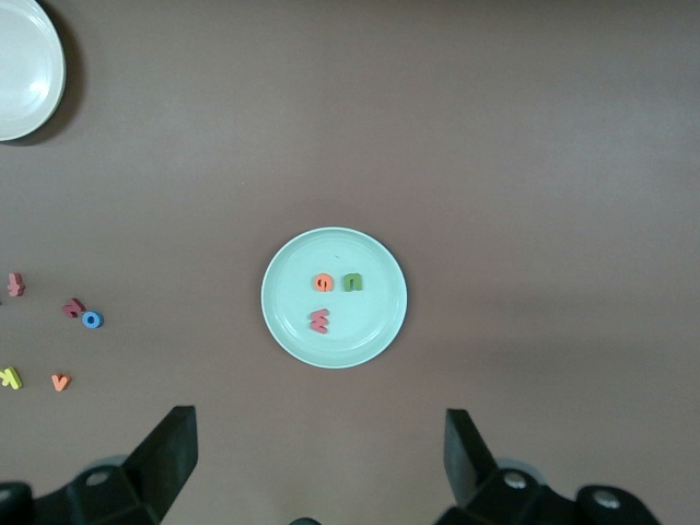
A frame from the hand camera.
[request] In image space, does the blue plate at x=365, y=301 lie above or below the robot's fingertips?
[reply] above
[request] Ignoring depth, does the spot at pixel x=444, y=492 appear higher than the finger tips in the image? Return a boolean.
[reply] false
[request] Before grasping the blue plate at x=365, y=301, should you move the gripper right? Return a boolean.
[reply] true
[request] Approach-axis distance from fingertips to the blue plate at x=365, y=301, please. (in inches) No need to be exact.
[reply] approx. 17in
